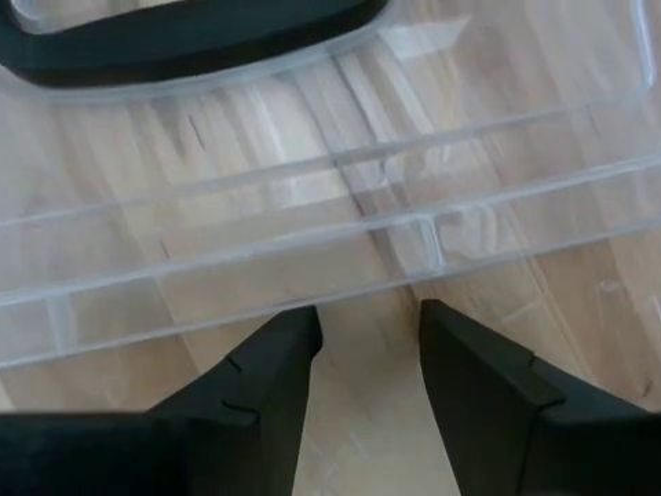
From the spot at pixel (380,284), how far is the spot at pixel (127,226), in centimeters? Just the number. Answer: 6.0
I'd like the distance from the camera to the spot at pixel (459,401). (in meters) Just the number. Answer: 0.086
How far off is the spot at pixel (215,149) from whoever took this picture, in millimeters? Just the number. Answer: 104
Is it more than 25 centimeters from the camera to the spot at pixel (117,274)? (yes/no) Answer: No.
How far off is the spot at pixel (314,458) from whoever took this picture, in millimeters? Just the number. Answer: 106
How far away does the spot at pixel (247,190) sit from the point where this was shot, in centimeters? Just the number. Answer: 10.4
